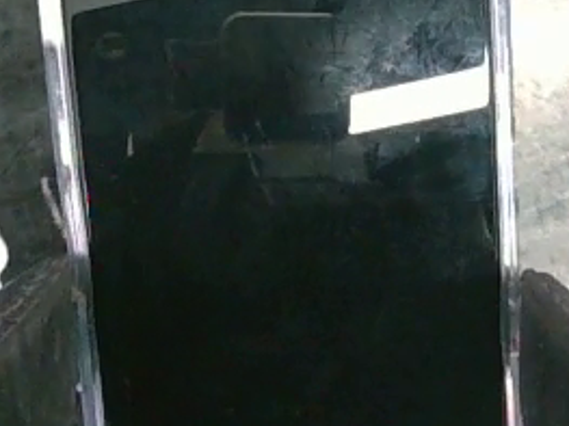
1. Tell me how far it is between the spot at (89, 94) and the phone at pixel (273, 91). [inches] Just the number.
1.2
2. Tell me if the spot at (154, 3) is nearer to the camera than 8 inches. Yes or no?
yes
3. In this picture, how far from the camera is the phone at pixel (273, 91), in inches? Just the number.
5.4
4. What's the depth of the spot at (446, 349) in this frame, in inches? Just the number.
5.7
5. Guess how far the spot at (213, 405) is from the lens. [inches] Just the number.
5.7
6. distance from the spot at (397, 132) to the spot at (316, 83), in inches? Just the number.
0.6
